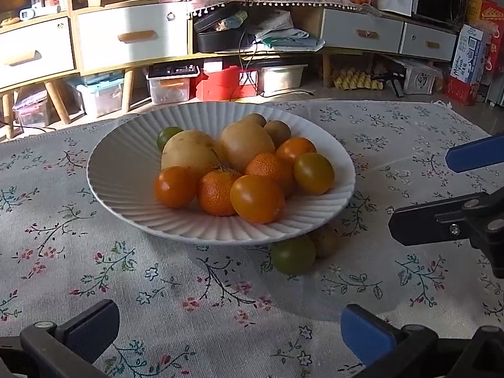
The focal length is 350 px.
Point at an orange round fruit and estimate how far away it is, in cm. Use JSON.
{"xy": [213, 191], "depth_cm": 18.9}
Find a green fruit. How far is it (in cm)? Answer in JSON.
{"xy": [293, 256], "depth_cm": 17.2}
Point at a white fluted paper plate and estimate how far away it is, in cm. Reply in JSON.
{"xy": [123, 170], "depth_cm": 20.9}
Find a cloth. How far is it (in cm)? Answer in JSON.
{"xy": [22, 245], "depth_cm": 18.1}
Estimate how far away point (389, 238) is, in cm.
19.8
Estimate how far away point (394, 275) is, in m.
0.176
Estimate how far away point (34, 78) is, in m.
0.736
